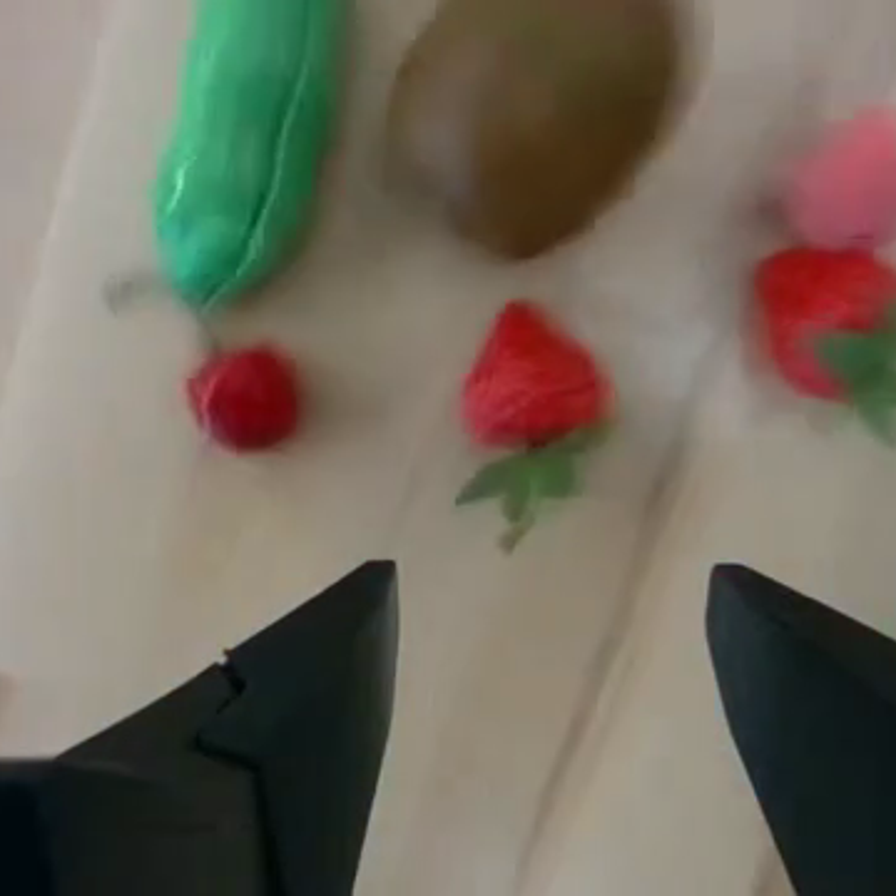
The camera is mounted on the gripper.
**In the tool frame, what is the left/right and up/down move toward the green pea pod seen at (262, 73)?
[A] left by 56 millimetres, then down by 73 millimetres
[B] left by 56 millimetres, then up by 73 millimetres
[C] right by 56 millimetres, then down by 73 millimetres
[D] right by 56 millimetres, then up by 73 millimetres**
B

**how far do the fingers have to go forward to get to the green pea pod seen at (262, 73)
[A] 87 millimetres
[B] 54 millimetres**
A

